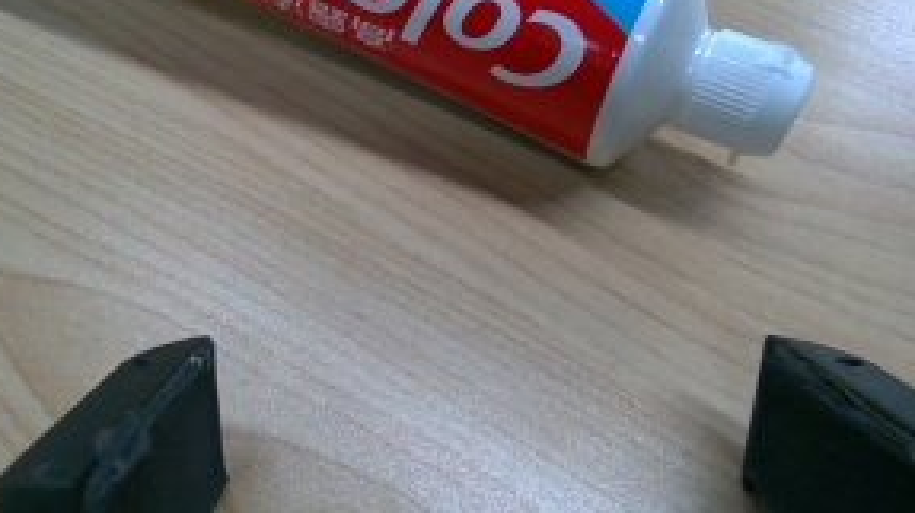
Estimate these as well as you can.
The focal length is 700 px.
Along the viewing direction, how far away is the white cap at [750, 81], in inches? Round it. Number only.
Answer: 4
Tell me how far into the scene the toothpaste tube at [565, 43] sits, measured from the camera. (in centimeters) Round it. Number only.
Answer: 11
